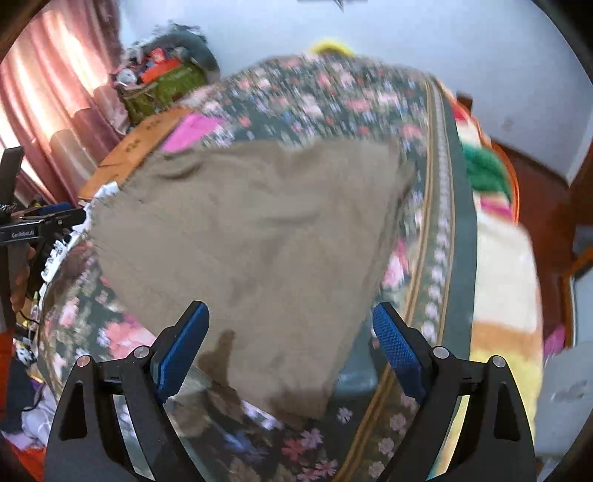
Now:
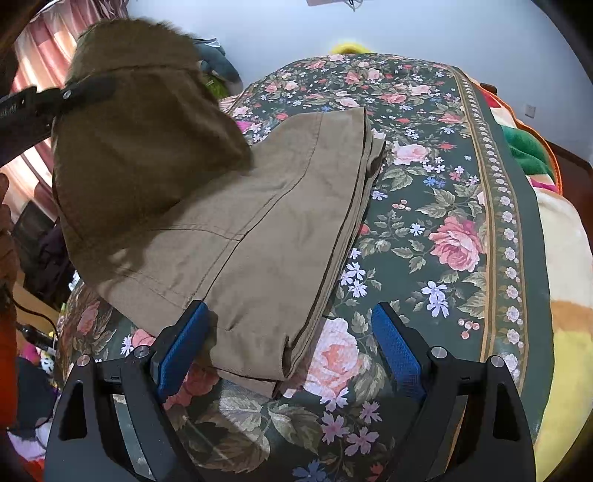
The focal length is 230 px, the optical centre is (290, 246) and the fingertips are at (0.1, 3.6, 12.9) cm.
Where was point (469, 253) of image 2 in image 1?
[394, 269]
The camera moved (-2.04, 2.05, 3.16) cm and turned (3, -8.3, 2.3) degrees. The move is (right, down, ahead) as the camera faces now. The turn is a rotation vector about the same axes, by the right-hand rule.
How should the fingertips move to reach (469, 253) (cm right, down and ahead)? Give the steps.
In image 1: (394, 269)
Lens distortion: too large to triangulate
Depth by eye: about 13.9 cm
Right of the camera: about 13.9 cm
Down from the camera: about 0.5 cm
From the fingertips = (right, down, depth) - fingertips = (13.9, 0.5, 13.9) - (0.1, 3.6, 12.9) = (13.8, -3.1, 1.0) cm
Between the fingers? no
